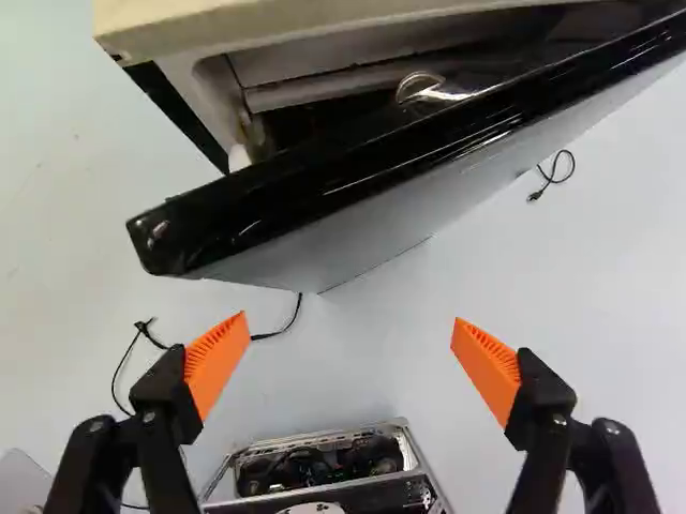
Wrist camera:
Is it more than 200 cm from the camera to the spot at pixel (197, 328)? no
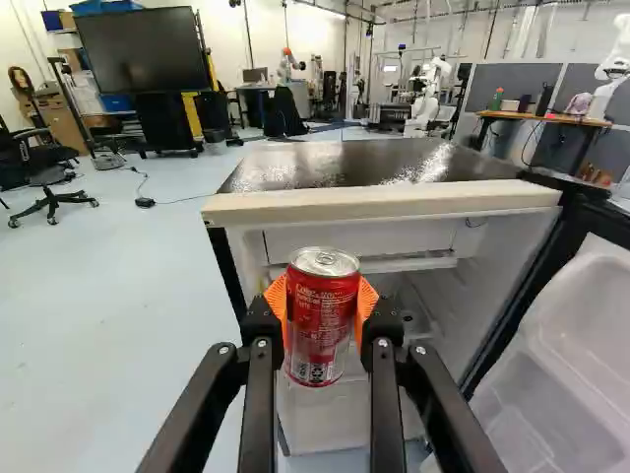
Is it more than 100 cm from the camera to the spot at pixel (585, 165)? yes
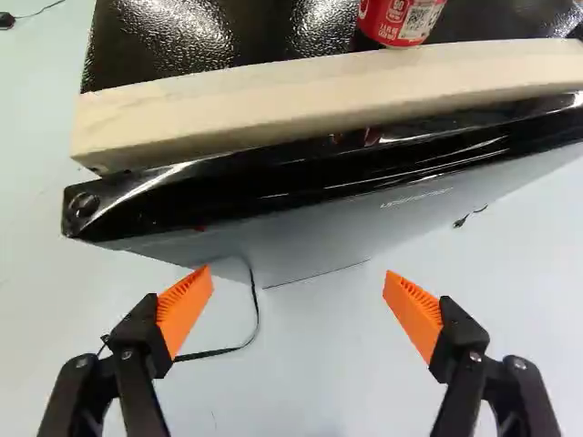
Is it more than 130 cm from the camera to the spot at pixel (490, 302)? no
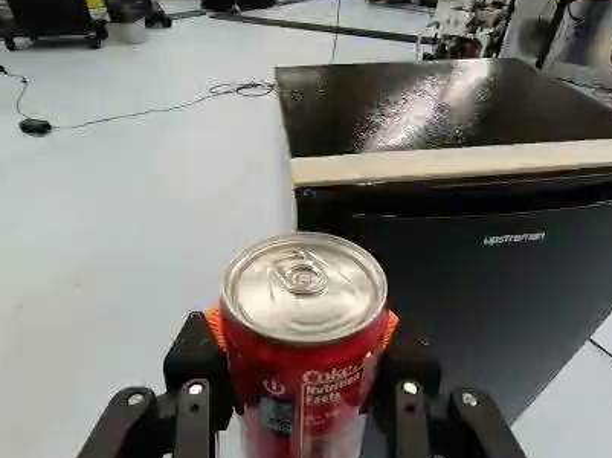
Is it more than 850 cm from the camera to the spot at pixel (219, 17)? no
